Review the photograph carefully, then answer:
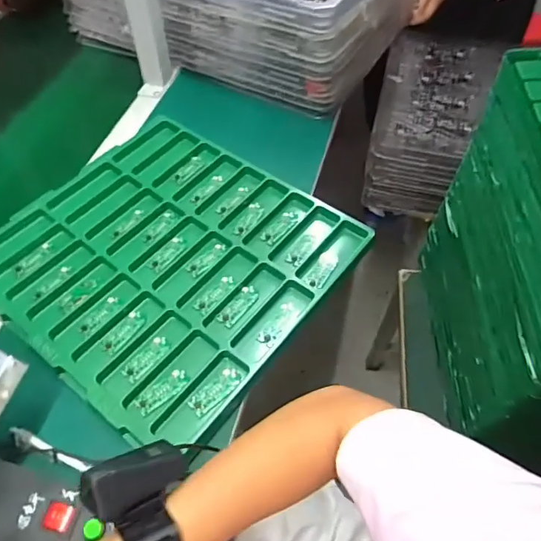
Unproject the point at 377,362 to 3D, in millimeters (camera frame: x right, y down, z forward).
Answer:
(290, 251, 1218)

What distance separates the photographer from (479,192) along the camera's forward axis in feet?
2.172

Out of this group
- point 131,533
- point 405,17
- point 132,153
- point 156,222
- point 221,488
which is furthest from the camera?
point 405,17

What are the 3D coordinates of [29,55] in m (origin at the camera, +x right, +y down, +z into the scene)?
(-0.548, -0.485, 1.018)

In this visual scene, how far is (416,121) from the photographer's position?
0.902 m

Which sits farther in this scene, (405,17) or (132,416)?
(405,17)

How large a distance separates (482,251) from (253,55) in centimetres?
46.1

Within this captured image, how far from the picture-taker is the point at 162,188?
2.075ft

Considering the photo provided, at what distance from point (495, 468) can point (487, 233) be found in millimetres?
426

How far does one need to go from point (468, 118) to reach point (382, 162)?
18.6 centimetres

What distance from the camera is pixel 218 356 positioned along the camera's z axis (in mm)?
485

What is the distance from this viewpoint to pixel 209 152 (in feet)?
2.199

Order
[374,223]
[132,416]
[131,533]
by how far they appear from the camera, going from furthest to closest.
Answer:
[374,223] > [132,416] > [131,533]

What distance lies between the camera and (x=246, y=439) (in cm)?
34.4

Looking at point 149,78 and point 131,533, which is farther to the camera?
point 149,78

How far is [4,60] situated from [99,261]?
2.468 feet

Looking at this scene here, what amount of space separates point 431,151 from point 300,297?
523 mm

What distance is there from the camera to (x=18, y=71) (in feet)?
3.378

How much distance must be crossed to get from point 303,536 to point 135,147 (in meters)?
0.575

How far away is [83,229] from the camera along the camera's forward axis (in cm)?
58.6

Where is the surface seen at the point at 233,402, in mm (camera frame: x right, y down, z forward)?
(-38, 136, 454)

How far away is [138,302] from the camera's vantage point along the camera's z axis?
523 mm

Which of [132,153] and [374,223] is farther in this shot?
[374,223]
